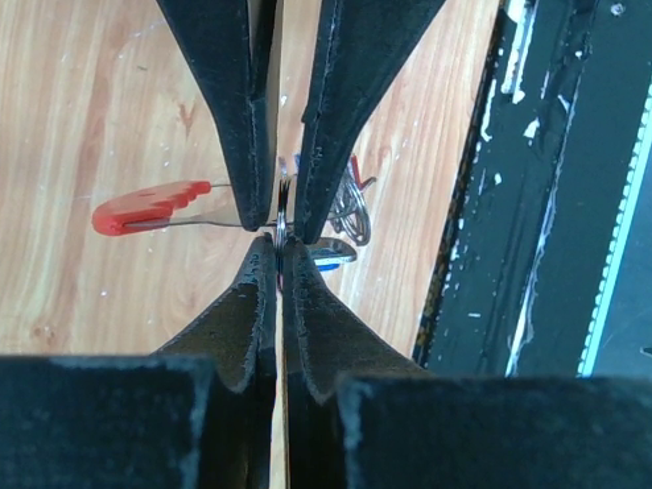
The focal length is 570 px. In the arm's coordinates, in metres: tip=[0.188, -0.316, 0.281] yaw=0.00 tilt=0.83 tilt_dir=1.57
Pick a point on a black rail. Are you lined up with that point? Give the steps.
Black rail: at (561, 190)
Going straight down, the gripper lands at: (280, 184)
Error right in the picture: about 0.210 m
Error up in the picture: about -0.002 m
Picture right, in the arm's axes = (cos(yaw), sin(yaw)) = (cos(0.00), sin(0.00)) = (1.000, 0.000)
Picture up, in the arm's axes = (-sin(yaw), cos(yaw)) = (0.000, 1.000)
Move = error right * picture right + error up * picture up = 0.210 * (1.000, 0.000) + (-0.002) * (0.000, 1.000) = (0.210, -0.002) m
Goal = tip + move = (0.188, -0.316) + (0.210, -0.002) = (0.398, -0.318) m
Distance to move = sqrt(0.210^2 + (-0.002)^2) = 0.210 m
Lined up (within 0.02 m)? 0.210 >= 0.02, so no
